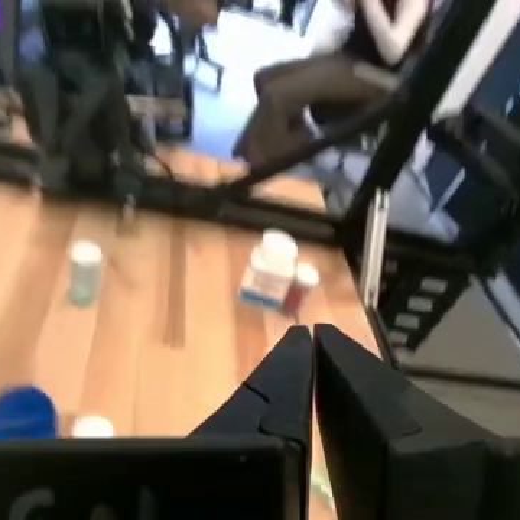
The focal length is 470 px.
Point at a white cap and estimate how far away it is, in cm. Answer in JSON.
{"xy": [91, 425], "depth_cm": 30.8}
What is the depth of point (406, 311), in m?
0.780
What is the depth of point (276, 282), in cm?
51.2
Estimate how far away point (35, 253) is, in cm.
49.0
